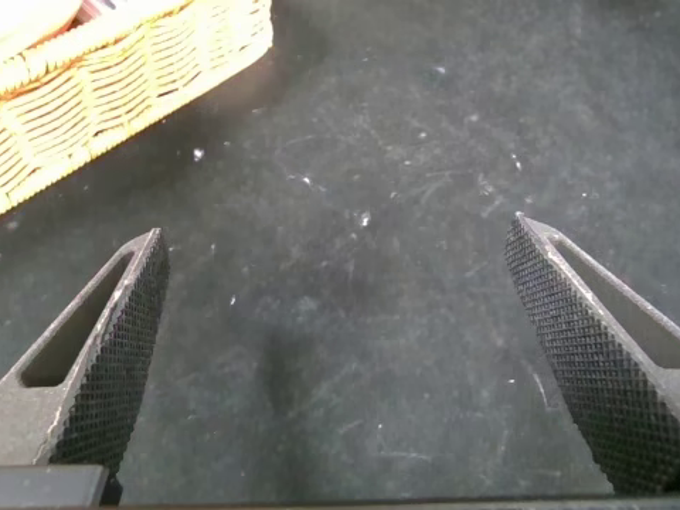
Q: Give me the direct distance from point x=499, y=153 to point x=415, y=176. [centimeters] Return JSON.
A: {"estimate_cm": 5.5}
Q: From the camera's point of view, is point x=415, y=176 or point x=29, y=186 farther away? Return JSON.
A: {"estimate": "point x=415, y=176"}
Q: What depth does the camera see point x=599, y=114 at, in centimeters? Return JSON.
A: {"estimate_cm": 29.8}
